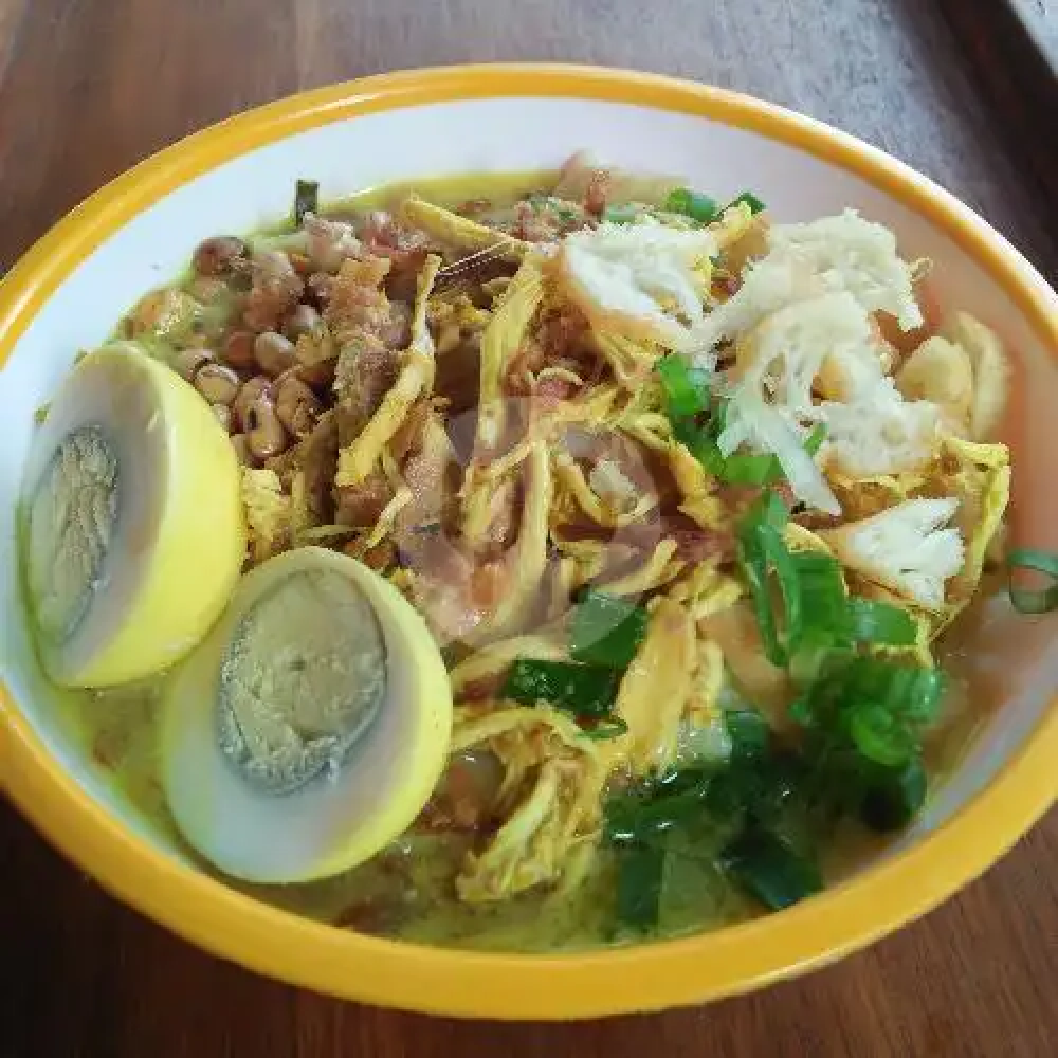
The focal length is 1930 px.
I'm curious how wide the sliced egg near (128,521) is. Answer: 3.5 cm
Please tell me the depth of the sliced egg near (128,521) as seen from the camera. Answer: 29.8 cm
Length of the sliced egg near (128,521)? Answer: 5.2 cm
